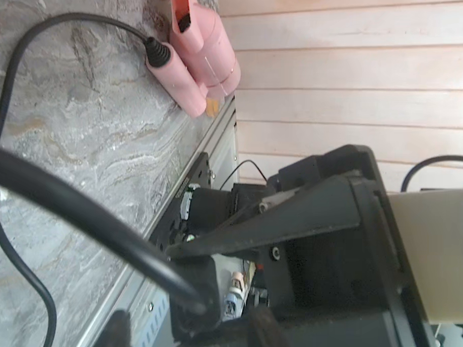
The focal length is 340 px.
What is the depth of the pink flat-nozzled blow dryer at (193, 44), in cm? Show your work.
True size ≈ 9.8 cm
Edge pixels: (155, 77), (222, 21)
Size in pixels = √((222 - 155)² + (77 - 21)²) = 87 px
Depth = focal length · true size / size in pixels = 340 · 9.8 / 87 = 38.3 cm
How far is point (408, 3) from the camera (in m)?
0.56
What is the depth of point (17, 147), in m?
0.21
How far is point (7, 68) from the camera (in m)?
0.20
